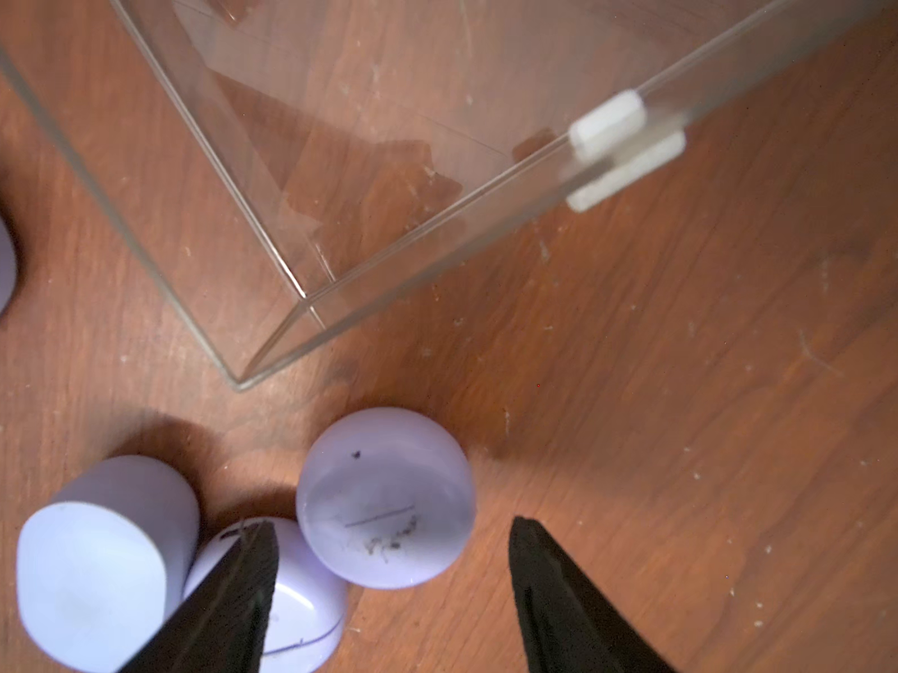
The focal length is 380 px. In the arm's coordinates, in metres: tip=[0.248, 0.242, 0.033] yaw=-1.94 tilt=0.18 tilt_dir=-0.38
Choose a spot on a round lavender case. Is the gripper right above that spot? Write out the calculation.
Round lavender case: pixel (386, 495)
Where the gripper would land: (399, 545)
Offset right in the image ≈ -0.003 m
Offset up in the image ≈ 0.013 m
Image right, in the arm's axes = (cos(yaw), sin(yaw)) = (cos(-1.94), sin(-1.94)) = (-0.361, -0.933)
Image up, in the arm's axes = (-sin(yaw), cos(yaw)) = (0.933, -0.361)
Move = offset right × image right + offset up × image up = -0.003 × (-0.361, -0.933) + 0.013 × (0.933, -0.361) = (0.013, -0.002) m
Target = tip + move = (0.248, 0.242) + (0.013, -0.002) = (0.261, 0.240) m
Length of the move = √(0.013² + (-0.002)²) = 0.013 m
Lined up (within 0.02 m)? 0.013 < 0.02, so yes
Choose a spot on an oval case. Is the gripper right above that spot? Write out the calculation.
Oval case: pixel (103, 558)
Where the gripper would land: (399, 545)
Offset right in the image ≈ -0.077 m
Offset up in the image ≈ -0.006 m
Image right, in the arm's axes = (cos(yaw), sin(yaw)) = (cos(-1.94), sin(-1.94)) = (-0.361, -0.933)
Image up, in the arm's axes = (-sin(yaw), cos(yaw)) = (0.933, -0.361)
Move = offset right × image right + offset up × image up = -0.077 × (-0.361, -0.933) + (-0.006) × (0.933, -0.361) = (0.022, 0.074) m
Target = tip + move = (0.248, 0.242) + (0.022, 0.074) = (0.270, 0.316) m
Length of the move = √(0.022² + 0.074²) = 0.077 m
Lined up (within 0.02 m)? 0.077 ≥ 0.02, so no
